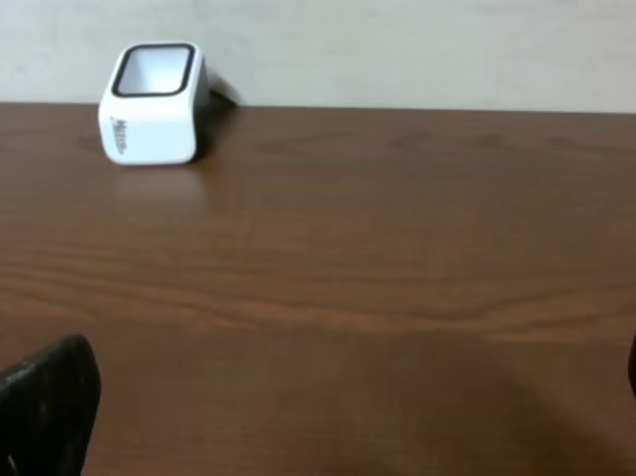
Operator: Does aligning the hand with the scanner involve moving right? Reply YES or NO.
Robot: NO
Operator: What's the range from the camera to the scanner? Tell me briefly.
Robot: Around 477 mm.
